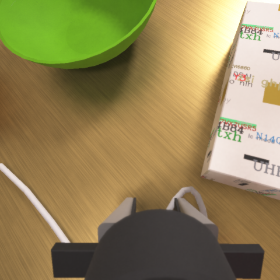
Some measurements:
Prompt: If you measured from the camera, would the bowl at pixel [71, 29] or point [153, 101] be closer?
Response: point [153, 101]

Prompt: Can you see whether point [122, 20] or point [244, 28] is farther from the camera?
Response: point [122, 20]

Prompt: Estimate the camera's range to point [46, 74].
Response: ~9.1in

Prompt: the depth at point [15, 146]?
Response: ~8.2in

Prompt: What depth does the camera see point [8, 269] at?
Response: ~6.7in

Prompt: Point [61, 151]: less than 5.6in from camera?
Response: no

